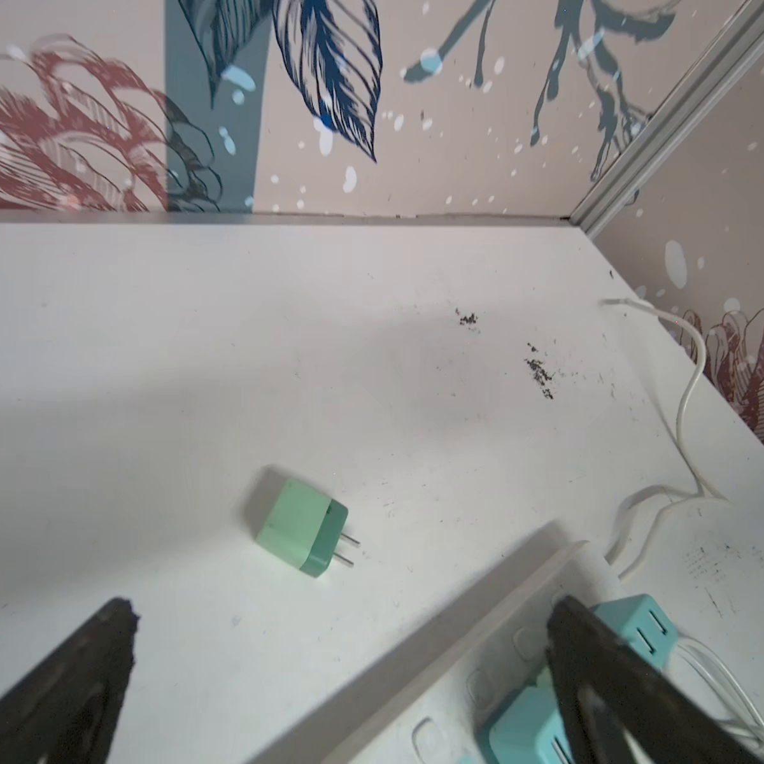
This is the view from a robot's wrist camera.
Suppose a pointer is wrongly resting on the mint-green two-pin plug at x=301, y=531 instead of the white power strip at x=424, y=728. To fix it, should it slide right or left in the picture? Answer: right
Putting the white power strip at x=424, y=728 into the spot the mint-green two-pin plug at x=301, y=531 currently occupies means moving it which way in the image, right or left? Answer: left
